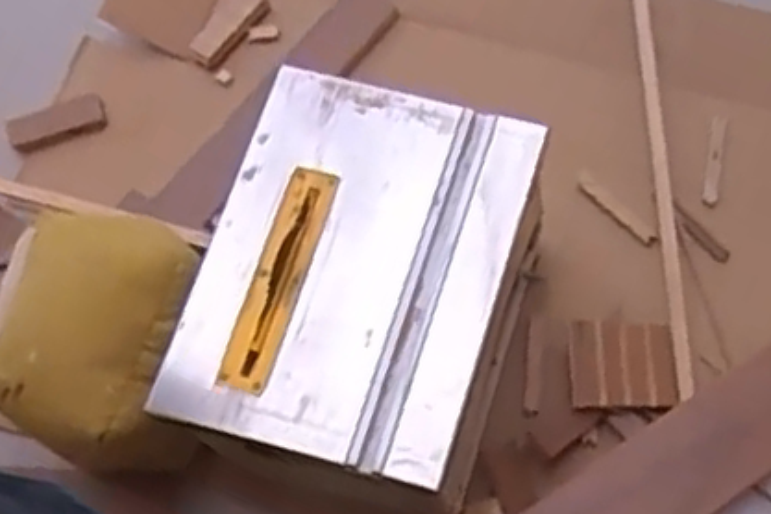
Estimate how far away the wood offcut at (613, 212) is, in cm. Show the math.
Opposite edges: (580, 180), (655, 242)
Actual span ≈ 12.4 cm
Span in the image = √((655 - 580)² + (242 - 180)²) = 97 px
Focal length ≈ 1120 px
Depth = focal length · actual span / span in the image = 1120 · 12.4 / 97 = 143.2 cm
